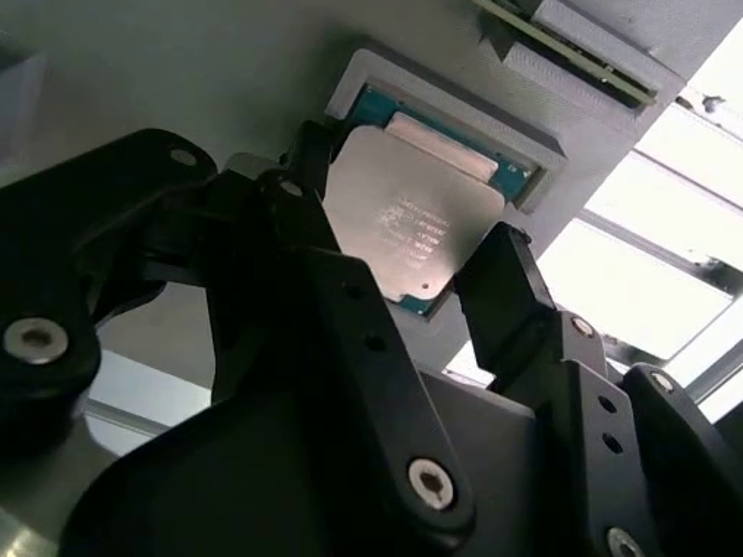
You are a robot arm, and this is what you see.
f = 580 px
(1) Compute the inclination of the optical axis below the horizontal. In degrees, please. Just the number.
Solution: 53
